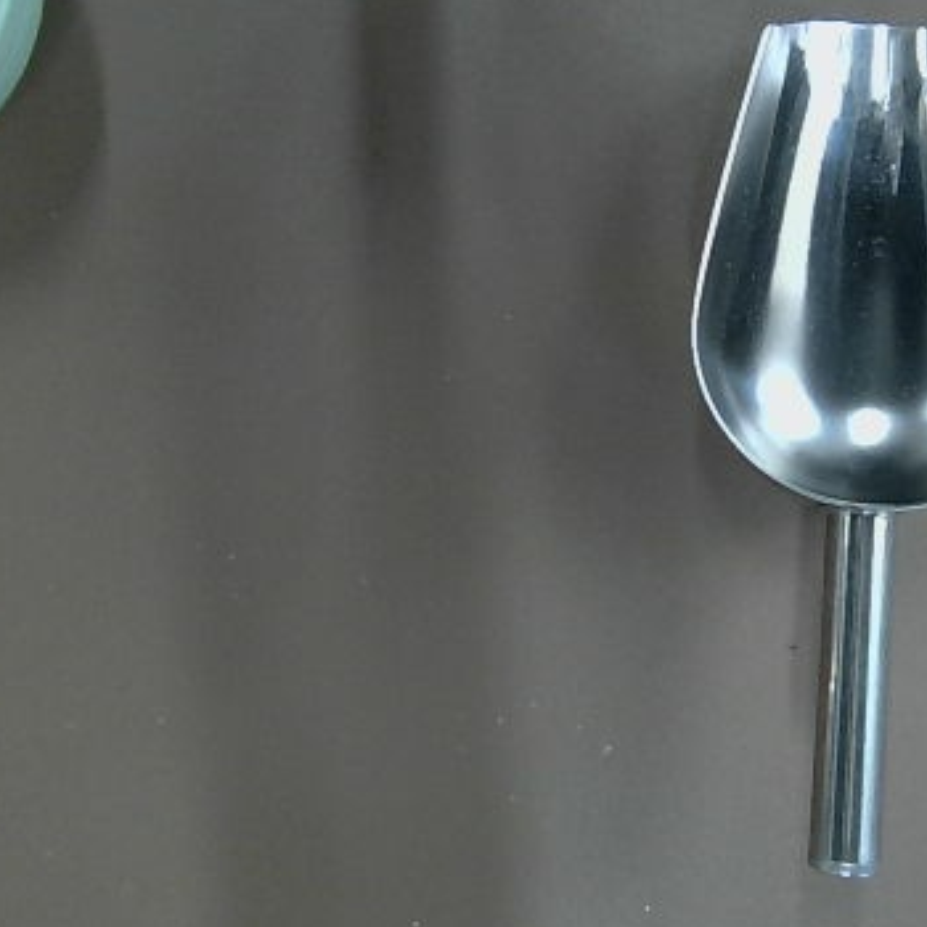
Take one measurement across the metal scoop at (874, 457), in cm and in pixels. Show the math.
True size ≈ 23.4 cm
Edge pixels: (874, 25), (874, 864)
Apparent size = 864 − 25 = 839 px
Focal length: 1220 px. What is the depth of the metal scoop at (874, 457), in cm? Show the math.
Depth = focal length × true size ÷ apparent size = 1220 × 23.4 ÷ 839 = 34.0 cm
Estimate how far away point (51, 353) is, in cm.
36.8
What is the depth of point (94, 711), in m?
0.369
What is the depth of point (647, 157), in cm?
36.6
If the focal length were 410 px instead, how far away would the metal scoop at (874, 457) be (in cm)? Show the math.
Depth = focal length × true size ÷ apparent size = 410 × 23.4 ÷ 839 = 11.4 cm
